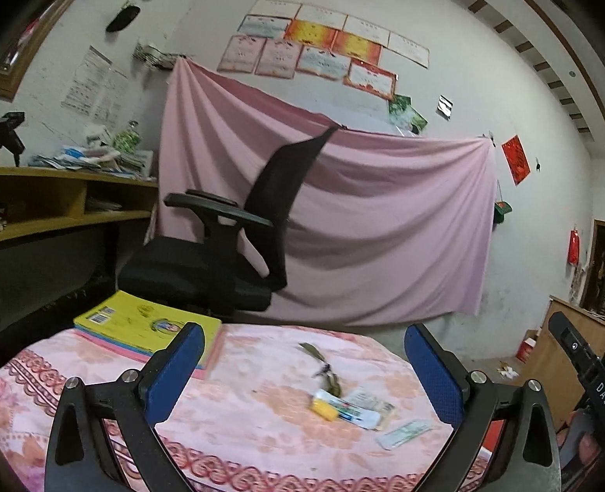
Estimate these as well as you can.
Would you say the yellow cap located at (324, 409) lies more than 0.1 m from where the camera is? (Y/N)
Y

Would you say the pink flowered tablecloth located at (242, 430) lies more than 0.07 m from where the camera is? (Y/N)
Y

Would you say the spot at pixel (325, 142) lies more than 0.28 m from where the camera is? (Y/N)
Y

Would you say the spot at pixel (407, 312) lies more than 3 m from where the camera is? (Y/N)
N

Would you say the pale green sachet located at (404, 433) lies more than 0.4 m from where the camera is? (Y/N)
N

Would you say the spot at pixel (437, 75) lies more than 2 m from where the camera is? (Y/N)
N

